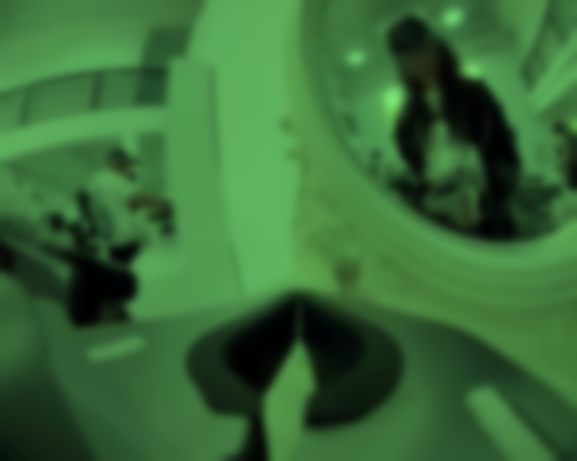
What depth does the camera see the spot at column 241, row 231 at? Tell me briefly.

Depth: 30.5 in.

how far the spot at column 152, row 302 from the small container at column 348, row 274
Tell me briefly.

Just about 38.0 in.

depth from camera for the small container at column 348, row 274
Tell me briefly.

Somewhere near 6.7 in.

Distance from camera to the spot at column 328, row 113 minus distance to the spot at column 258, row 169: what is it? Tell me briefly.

Close to -11.4 in.

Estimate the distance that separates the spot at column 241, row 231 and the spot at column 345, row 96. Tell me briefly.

Approximately 26.5 in.

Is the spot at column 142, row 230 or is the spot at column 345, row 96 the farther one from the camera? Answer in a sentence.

The spot at column 142, row 230 lies farther out.

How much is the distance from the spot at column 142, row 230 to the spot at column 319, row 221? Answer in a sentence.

I get 89.3 in.

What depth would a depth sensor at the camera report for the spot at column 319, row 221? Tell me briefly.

About 11.1 in.

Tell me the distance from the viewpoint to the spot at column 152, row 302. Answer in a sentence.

I'd say 28.6 in.

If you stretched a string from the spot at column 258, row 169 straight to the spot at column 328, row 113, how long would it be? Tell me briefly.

Best guess: 12.9 in.

